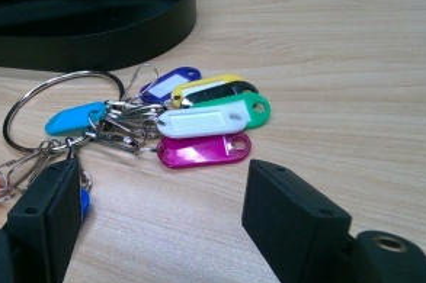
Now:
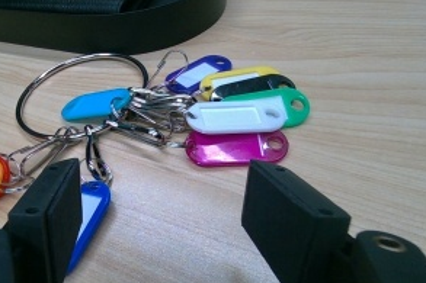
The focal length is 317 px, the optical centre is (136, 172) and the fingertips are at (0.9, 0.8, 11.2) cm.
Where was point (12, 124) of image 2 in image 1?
out of view
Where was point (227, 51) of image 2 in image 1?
[197, 62]
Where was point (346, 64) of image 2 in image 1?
[304, 68]
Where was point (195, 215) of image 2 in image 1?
[167, 212]
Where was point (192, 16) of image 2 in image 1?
[165, 32]
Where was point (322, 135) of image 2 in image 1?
[282, 134]
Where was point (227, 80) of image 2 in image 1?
[195, 89]
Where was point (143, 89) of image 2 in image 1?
[119, 102]
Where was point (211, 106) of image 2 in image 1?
[180, 113]
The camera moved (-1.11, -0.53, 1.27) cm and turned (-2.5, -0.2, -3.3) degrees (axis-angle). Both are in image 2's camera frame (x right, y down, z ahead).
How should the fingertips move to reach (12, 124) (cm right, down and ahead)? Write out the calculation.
Match in image 1: out of view, so can't triangulate
Estimated depth ~ 19.4 cm
Right of the camera = (x - centre x) * depth / focal length = (12 - 136) * 19.4 / 317 = -7.6 cm
Down from the camera = (y - centre y) * depth / focal length = (124 - 172) * 19.4 / 317 = -2.9 cm
From the fingertips = (right, down, depth) - fingertips = (-7.6, -2.9, 19.4) - (0.9, 0.8, 11.2) = (-8.5, -3.7, 8.2) cm
Between the fingers? no
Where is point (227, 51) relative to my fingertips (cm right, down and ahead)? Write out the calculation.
Match in image 1: (197, 62)
Lens distortion: small
Without the rotation = (197, 62) rotated by (2.5, 0.2, 3.3) degrees = (206, 50)
Disparity in x = 206 - 227 = -21 px
Pixels from centre = 206 - 136 = 70 px
Depth = (focal length * move right - pixels from centre * move ahead) / disparity = (317 * (-1.11) - 70 * 1.27) / (-21) = (-351.87 - 88.9) / (-21) = -440.77 / (-21) = 21.0 cm
Right of the camera = (x - centre x) * depth / focal length = (227 - 136) * 21.0 / 317 = 6.0 cm
Down from the camera = (y - centre y) * depth / focal length = (51 - 172) * 21.0 / 317 = -8.0 cm
From the fingertips = (right, down, depth) - fingertips = (6.0, -8.0, 21.0) - (0.9, 0.8, 11.2) = (5.1, -8.8, 9.8) cm
Between the fingers? no
